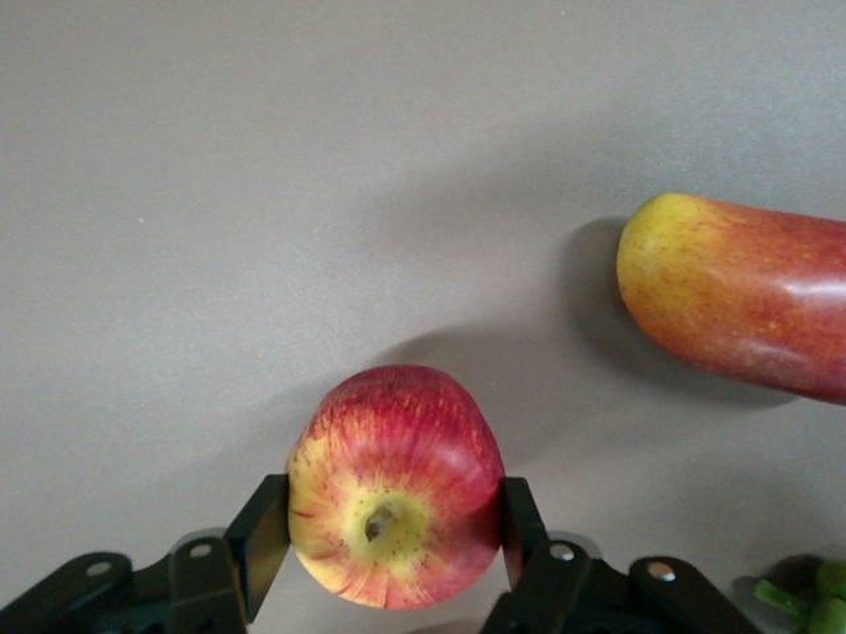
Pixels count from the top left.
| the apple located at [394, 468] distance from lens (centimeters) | 14.2 |
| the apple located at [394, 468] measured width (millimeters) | 61 |
